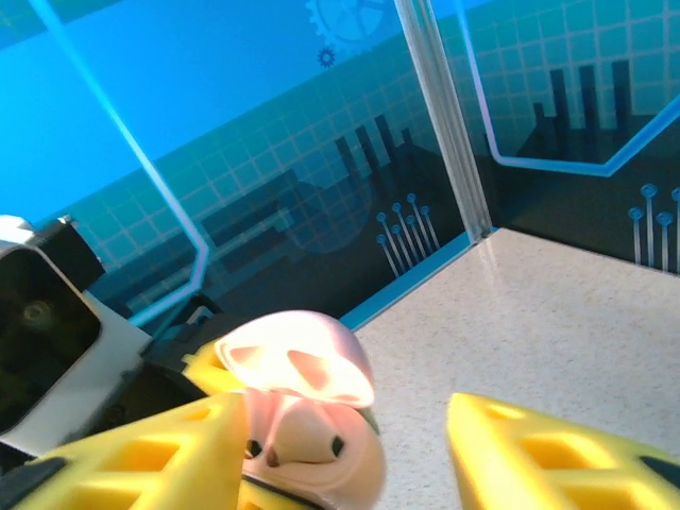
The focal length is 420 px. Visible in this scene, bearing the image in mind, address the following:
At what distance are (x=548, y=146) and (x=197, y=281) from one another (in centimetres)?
60.1

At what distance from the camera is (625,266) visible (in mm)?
622

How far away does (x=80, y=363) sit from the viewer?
142 millimetres

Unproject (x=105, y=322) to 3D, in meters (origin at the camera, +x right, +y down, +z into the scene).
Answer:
(-0.087, 0.023, 0.152)

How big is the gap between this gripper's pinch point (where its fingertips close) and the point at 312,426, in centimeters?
3.2

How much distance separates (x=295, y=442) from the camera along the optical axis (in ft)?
0.396

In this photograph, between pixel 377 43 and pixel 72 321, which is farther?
pixel 377 43

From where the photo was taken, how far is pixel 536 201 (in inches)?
28.76

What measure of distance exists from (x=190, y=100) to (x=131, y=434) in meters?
0.627

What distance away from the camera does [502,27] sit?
60.4 cm

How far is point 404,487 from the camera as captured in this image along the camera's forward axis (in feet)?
1.564

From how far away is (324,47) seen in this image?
0.670 m

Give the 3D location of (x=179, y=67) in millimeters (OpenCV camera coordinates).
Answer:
(-233, -275, 591)

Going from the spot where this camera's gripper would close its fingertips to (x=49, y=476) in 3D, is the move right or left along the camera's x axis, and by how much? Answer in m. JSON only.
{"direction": "left", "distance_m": 0.043}

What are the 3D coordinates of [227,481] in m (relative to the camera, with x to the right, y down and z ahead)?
(-0.022, 0.043, 0.080)

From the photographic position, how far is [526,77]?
2.013 feet

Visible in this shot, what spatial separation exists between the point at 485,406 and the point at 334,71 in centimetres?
69.7

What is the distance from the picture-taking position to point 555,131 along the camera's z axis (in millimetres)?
622

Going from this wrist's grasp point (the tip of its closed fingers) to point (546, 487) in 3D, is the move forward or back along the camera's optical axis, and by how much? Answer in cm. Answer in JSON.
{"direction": "back", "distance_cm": 3.8}

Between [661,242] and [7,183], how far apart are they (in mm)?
884

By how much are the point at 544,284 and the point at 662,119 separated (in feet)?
0.897

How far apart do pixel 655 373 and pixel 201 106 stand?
68.6cm

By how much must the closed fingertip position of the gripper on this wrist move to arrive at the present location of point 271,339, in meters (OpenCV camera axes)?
(-0.020, -0.013, 0.017)

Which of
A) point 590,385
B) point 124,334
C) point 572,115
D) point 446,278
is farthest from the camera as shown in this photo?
point 446,278

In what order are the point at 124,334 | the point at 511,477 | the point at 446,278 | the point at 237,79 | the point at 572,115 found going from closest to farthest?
the point at 511,477 → the point at 124,334 → the point at 572,115 → the point at 237,79 → the point at 446,278

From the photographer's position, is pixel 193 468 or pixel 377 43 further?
pixel 377 43

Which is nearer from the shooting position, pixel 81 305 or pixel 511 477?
pixel 511 477
